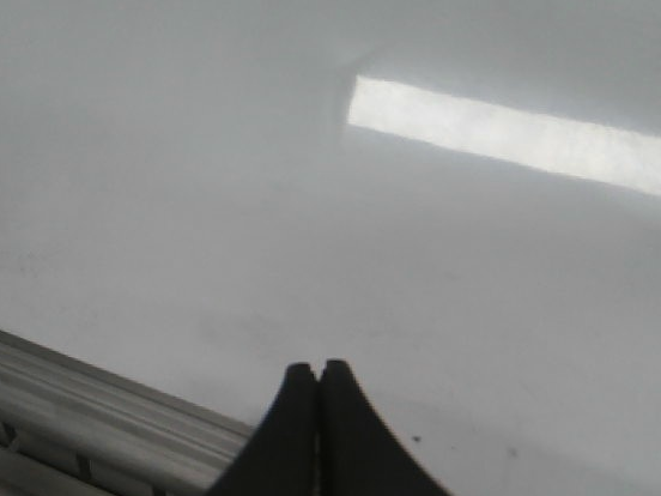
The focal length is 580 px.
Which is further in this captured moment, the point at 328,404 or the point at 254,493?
the point at 328,404

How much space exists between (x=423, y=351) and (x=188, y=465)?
73 millimetres

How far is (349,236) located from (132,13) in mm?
100

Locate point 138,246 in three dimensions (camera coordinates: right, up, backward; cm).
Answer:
(-5.7, 0.1, -17.5)

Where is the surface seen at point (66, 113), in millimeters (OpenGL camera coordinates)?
(-83, 42, -184)

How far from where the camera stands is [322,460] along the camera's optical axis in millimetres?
88

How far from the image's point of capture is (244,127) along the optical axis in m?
0.180

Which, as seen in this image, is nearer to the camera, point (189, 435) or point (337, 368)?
point (337, 368)

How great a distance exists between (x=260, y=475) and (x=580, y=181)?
0.437 ft

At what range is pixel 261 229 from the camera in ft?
0.573

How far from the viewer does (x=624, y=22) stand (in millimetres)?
175

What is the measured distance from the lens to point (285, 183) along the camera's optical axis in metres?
0.177

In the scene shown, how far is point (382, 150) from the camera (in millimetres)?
177

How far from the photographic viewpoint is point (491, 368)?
16.3 cm

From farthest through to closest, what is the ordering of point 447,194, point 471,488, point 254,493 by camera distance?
1. point 447,194
2. point 471,488
3. point 254,493

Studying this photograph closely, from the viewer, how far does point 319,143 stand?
0.586 ft

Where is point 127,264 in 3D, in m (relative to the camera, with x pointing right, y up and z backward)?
(-0.060, -0.005, -0.174)

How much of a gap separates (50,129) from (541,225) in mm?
151

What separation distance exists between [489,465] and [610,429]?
0.034 m

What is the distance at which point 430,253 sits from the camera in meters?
0.171

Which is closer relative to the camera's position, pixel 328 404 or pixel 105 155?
pixel 328 404

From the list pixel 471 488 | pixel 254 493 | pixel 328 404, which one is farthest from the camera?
pixel 471 488

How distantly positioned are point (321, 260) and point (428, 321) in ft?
0.116
